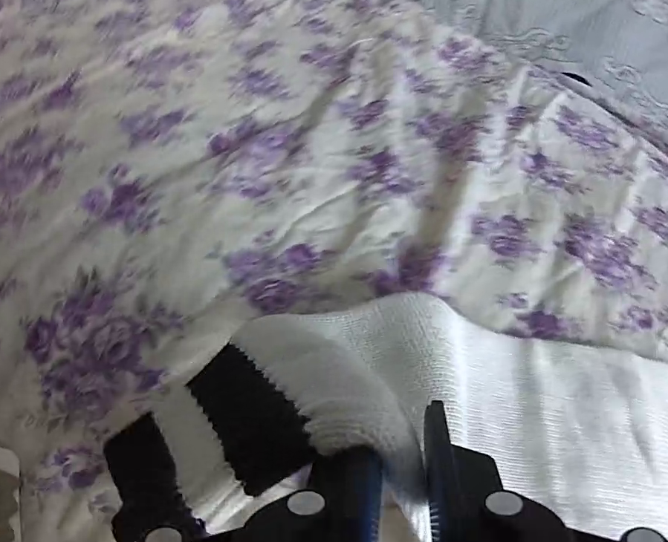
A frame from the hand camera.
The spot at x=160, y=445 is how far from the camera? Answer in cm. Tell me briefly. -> Roughly 11 centimetres from the viewpoint.
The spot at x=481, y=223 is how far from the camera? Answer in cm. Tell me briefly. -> Roughly 26 centimetres from the viewpoint.
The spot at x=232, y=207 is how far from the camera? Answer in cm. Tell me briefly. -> Roughly 23 centimetres from the viewpoint.
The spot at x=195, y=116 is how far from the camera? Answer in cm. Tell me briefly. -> Roughly 29 centimetres from the viewpoint.
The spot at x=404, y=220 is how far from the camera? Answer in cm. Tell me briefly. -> Roughly 24 centimetres from the viewpoint.
